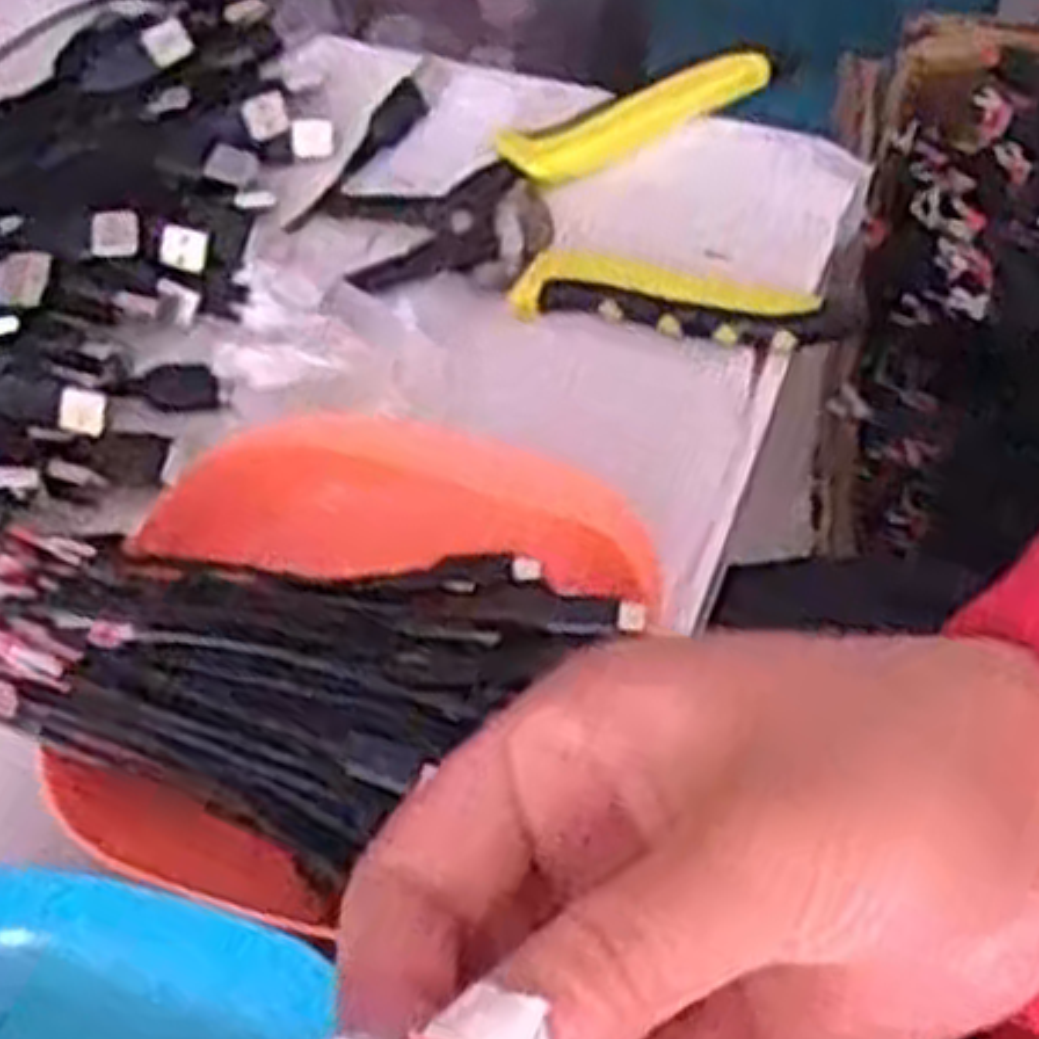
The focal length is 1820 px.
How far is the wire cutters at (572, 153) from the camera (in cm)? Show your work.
Endpoints: (323, 216), (775, 63)
True size: about 14.5 cm
Apparent size = sqrt((775 - 323)^2 + (216 - 63)^2) = 477 px
Distance from the camera = focal length * true size / apparent size = 1820 * 14.5 / 477 = 55.3 cm
